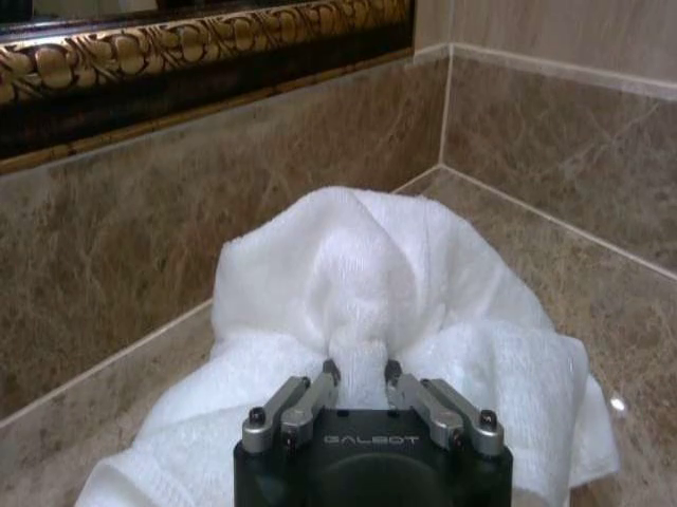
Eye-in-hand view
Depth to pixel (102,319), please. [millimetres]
244 millimetres or so.
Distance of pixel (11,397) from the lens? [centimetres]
Its depth is about 22.2 centimetres.
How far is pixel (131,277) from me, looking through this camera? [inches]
The depth is 9.8 inches.
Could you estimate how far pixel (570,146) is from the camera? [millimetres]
It's 335 millimetres away.
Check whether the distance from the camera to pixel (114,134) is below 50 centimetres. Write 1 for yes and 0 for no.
1
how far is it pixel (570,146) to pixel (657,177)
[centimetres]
roughly 6.9 centimetres
